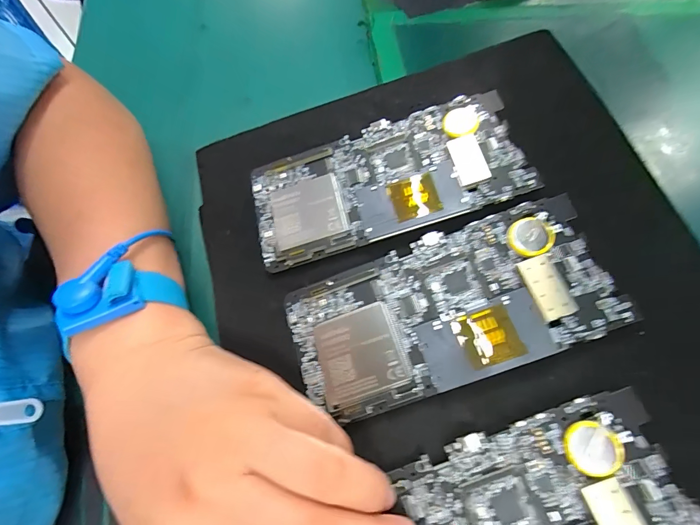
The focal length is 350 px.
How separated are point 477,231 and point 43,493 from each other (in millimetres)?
261

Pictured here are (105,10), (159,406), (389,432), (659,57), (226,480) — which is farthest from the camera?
(105,10)

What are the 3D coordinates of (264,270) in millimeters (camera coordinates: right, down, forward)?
(-49, 5, 207)

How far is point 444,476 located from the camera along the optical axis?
156 millimetres

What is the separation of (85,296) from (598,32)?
493 millimetres

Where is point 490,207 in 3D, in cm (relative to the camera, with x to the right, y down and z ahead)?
(7.4, -2.9, 18.5)

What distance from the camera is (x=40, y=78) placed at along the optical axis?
0.206 metres

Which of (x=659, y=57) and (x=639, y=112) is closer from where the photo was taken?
(x=659, y=57)

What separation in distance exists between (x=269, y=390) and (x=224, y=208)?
0.125 metres

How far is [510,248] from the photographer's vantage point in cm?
17.5

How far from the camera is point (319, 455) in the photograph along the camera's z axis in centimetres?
13.3

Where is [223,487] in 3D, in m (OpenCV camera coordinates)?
(-0.044, 0.079, 0.126)

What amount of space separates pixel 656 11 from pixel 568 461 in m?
0.439

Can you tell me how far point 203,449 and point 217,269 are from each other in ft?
0.354

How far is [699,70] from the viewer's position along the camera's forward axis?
0.423 m

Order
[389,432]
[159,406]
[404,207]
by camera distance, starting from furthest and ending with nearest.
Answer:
[404,207] → [389,432] → [159,406]

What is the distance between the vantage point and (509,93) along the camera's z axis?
0.746 feet

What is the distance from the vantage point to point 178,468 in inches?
5.10

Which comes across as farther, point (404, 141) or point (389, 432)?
point (404, 141)

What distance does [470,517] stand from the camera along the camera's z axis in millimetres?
149

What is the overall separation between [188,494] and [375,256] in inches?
5.09

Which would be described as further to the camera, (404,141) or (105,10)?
(105,10)

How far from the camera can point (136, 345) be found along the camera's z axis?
164mm
